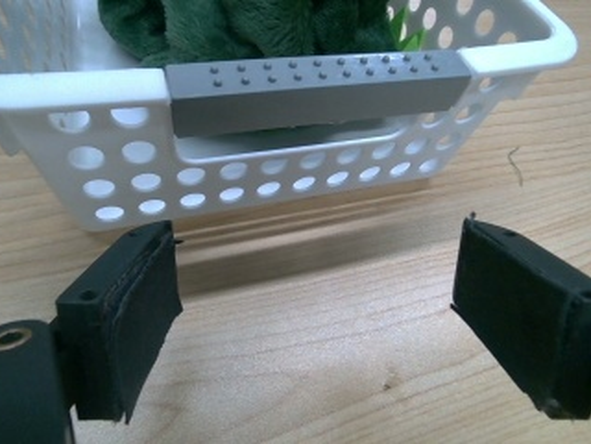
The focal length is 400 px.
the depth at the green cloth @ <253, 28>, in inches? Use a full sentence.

Measured from the camera, the green cloth @ <253, 28> is 5.1 inches away.

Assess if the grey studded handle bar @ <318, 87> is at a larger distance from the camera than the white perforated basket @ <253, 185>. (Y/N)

N

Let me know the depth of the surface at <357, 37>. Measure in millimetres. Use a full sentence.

In camera coordinates, the surface at <357, 37> has a depth of 171 millimetres.

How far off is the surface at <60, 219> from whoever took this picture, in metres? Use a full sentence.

Seen from the camera, the surface at <60, 219> lies at a depth of 0.147 metres.

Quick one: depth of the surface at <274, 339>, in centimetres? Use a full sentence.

The camera sees the surface at <274, 339> at a depth of 13.7 centimetres.

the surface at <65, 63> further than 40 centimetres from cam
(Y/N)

N

